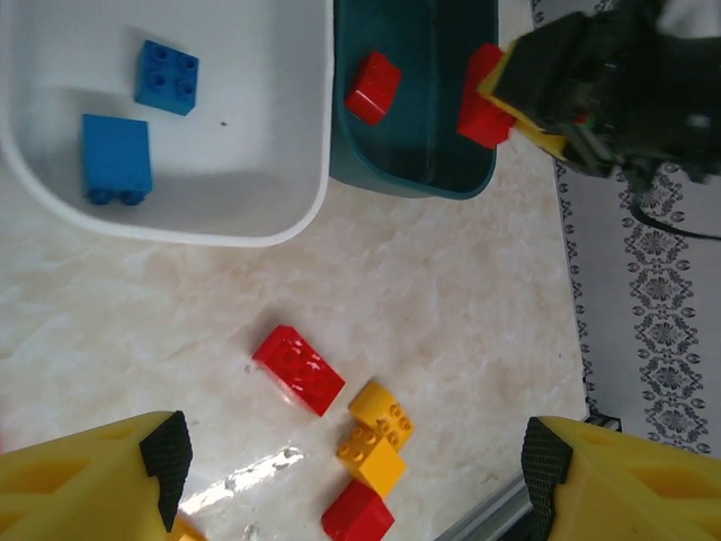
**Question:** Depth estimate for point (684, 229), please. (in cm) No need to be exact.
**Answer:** Approximately 53 centimeters.

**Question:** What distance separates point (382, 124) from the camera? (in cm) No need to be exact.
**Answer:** Around 39 centimeters.

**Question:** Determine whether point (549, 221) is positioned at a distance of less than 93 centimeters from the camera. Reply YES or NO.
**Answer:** YES

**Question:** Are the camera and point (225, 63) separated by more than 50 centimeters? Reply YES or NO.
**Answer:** NO

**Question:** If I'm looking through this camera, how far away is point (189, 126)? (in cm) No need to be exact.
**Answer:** Depth: 29 centimeters.

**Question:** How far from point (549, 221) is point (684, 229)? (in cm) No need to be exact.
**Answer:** Best guess: 16 centimeters.

